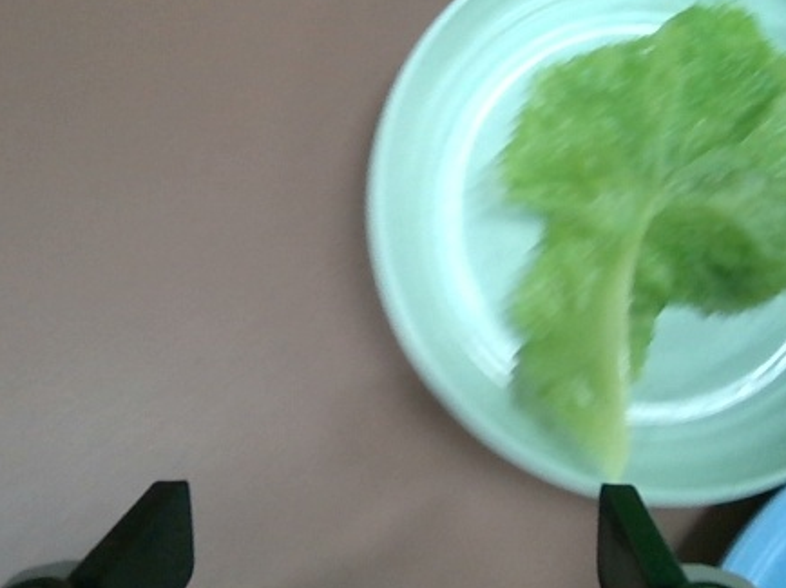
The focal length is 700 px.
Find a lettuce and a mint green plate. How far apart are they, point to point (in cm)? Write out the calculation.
Lettuce: at (699, 170), depth ≈ 23.6 cm
Mint green plate: at (756, 395), depth ≈ 24.0 cm
Gap across the image ≈ 7.9 cm
Depth gap = 24.0 - 23.6 = 0.4 cm
Total distance = √(gap across the image² + depth gap²) = √(7.9² + 0.4²) = 7.9 cm
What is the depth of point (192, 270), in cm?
25.7
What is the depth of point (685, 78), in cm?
24.4
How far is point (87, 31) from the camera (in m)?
0.266
